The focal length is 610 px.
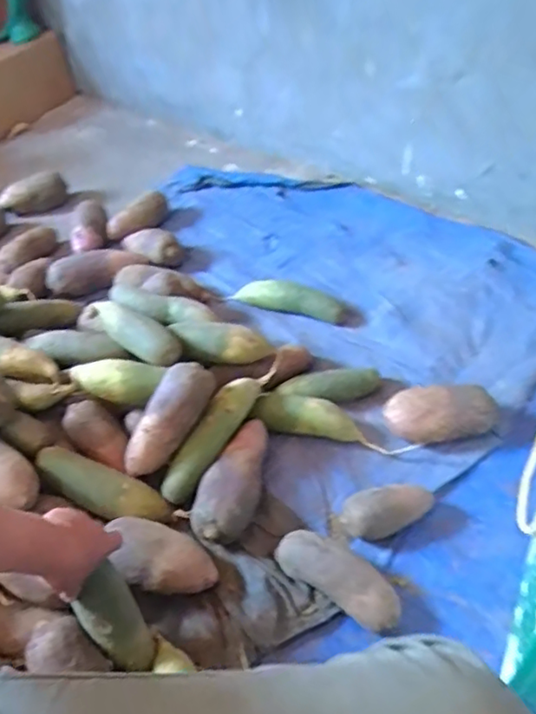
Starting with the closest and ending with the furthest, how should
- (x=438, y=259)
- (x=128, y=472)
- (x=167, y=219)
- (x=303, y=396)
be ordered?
(x=128, y=472)
(x=303, y=396)
(x=438, y=259)
(x=167, y=219)

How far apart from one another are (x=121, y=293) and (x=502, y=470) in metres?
0.635

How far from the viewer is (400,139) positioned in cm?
119.0

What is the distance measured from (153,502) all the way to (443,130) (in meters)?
0.837

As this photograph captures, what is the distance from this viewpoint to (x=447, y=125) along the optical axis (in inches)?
44.05

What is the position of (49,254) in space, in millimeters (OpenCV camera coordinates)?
(-441, -207, 1206)

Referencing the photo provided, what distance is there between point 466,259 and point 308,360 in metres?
0.375

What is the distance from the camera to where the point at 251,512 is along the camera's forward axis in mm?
802

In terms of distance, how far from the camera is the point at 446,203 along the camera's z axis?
1225 millimetres

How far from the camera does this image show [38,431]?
815mm

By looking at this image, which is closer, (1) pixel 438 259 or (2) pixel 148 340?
(2) pixel 148 340

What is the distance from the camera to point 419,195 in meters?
1.246

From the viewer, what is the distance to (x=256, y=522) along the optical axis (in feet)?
2.656

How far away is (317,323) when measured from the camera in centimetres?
105.0

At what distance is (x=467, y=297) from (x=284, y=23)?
0.666m

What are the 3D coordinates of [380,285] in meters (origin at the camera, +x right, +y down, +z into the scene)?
(0.204, -0.130, 1.122)

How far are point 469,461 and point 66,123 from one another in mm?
1382

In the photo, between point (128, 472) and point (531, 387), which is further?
point (531, 387)

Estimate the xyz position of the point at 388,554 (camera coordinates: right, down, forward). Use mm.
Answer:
(154, 254, 795)

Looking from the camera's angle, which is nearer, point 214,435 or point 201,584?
point 201,584

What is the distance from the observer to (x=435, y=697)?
0.268 meters

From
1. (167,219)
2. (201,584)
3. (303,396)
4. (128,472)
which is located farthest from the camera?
(167,219)

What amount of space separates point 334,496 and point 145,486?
25.8 cm
